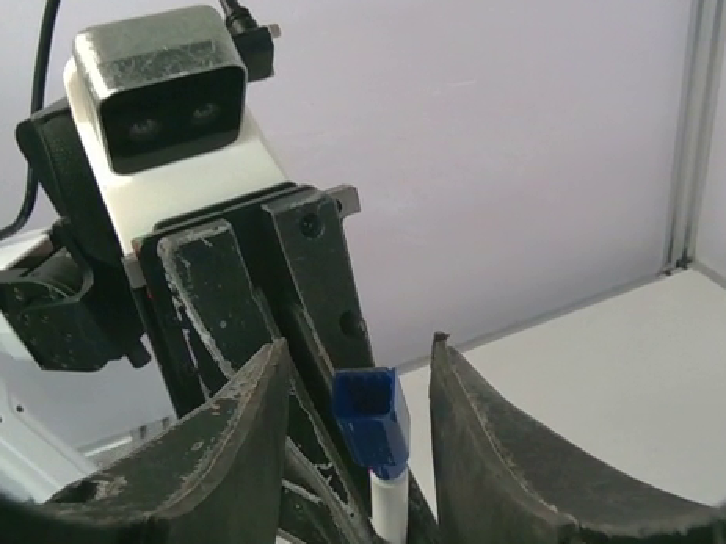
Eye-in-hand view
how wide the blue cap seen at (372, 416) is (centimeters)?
1.5 cm
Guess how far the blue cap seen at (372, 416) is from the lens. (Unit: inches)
5.5 in
